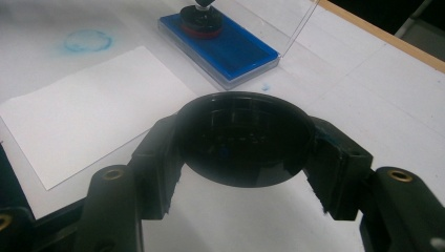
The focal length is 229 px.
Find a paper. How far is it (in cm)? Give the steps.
Position in the image: (94, 110)
Edges: (21, 148), (163, 64)
Size in pixels = √((163 − 21)² + (148 − 64)²) = 165 px
True size ≈ 14.7 cm
Depth = focal length × true size ÷ size in pixels = 229 × 14.7 ÷ 165 = 20.4 cm
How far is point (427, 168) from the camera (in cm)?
22.2
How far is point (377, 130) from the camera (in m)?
0.24
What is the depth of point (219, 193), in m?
0.17
